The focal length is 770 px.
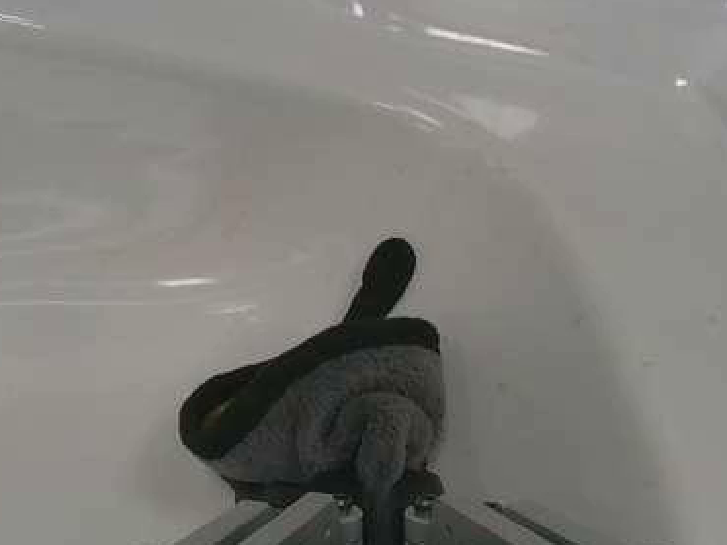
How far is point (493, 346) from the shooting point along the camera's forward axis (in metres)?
0.232

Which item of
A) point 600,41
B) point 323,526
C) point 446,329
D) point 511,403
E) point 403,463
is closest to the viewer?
point 323,526

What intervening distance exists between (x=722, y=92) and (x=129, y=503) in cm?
28.2

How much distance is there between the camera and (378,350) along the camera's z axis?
7.83 inches

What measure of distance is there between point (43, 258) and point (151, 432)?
0.080 metres

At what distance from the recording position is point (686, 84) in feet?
1.050

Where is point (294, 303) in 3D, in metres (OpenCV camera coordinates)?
(-0.027, 0.012, 0.288)

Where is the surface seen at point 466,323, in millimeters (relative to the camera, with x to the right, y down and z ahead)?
(32, 16, 243)

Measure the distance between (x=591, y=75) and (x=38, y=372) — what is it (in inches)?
9.68

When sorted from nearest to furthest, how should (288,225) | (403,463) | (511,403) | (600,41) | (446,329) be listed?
(403,463), (511,403), (446,329), (288,225), (600,41)

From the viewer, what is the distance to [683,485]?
0.184 metres

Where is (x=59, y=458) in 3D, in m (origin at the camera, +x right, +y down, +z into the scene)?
(-0.111, 0.067, 0.267)

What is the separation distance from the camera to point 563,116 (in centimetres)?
28.8

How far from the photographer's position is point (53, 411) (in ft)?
0.905

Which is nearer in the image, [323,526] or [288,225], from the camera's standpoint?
[323,526]

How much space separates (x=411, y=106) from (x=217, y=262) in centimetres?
9.4

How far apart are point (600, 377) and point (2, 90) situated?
215 mm

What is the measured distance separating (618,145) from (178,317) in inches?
6.98

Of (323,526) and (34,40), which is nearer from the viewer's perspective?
(323,526)

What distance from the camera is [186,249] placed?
11.57 inches

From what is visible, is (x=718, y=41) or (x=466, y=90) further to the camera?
(x=718, y=41)

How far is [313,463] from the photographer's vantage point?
19.1 centimetres

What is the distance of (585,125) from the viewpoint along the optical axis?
0.287 meters
